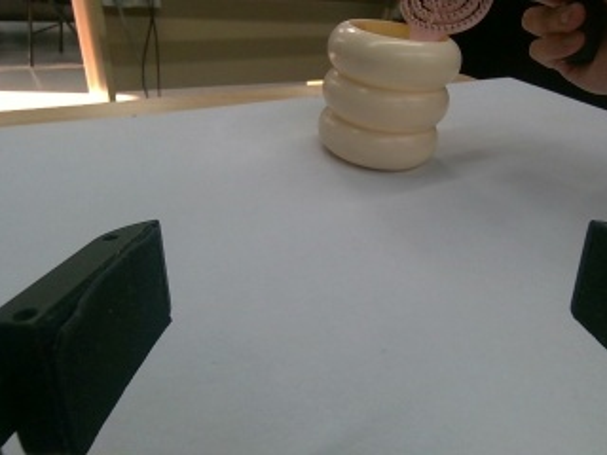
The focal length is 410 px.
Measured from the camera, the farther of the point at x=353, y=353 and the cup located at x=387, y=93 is the cup located at x=387, y=93.
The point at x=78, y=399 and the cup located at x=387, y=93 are 28 centimeters apart.
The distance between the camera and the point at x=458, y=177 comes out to 33 centimeters.
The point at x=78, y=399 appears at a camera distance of 6 centimeters.
